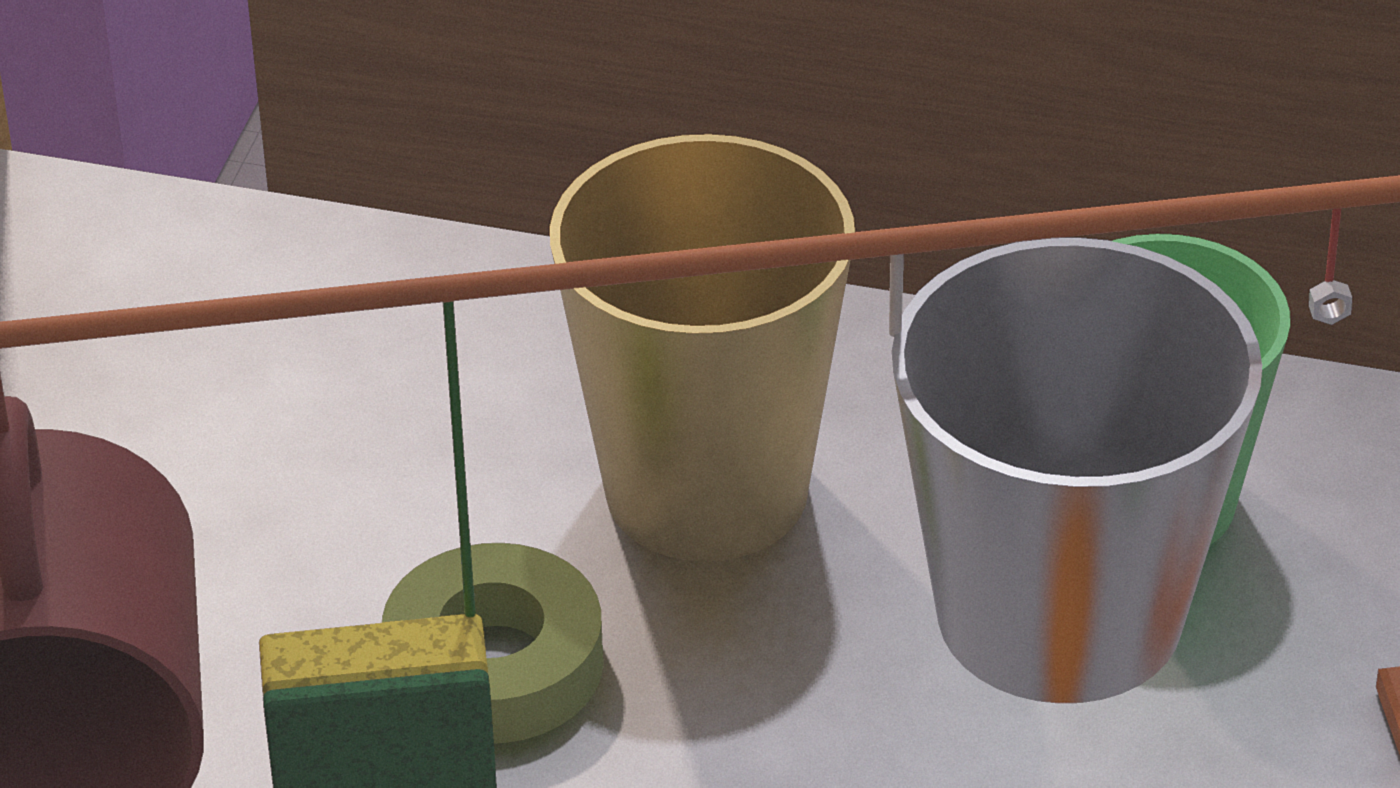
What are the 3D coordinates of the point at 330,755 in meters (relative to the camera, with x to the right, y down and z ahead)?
(-0.095, 0.093, 1.119)

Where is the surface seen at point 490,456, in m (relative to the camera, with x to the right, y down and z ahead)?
(-0.067, 0.020, 1.399)

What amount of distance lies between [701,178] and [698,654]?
148 millimetres

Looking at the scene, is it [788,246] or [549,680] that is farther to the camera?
[549,680]

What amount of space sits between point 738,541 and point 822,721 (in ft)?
0.243

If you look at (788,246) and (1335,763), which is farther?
(1335,763)

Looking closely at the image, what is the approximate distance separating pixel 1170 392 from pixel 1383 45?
613 mm

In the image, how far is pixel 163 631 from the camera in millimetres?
1082

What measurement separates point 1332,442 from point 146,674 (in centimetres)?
43.4

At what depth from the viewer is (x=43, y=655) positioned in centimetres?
116.1

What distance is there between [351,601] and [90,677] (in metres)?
0.202

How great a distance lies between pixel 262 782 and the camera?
129.6cm

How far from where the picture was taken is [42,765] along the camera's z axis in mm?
1132

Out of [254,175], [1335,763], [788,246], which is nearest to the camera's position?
[788,246]

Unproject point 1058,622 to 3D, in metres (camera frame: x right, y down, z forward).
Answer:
(0.089, 0.057, 1.083)

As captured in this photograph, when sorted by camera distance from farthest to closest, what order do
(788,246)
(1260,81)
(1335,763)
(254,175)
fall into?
(254,175)
(1260,81)
(1335,763)
(788,246)

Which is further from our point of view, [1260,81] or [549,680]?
[1260,81]

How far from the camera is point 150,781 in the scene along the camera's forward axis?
111.4 centimetres

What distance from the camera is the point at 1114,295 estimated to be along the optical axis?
1109mm

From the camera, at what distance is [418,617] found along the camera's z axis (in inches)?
51.94

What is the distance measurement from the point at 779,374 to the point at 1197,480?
0.886 feet

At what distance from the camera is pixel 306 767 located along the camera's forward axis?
112.1cm

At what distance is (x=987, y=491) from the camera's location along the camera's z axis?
105.2 cm
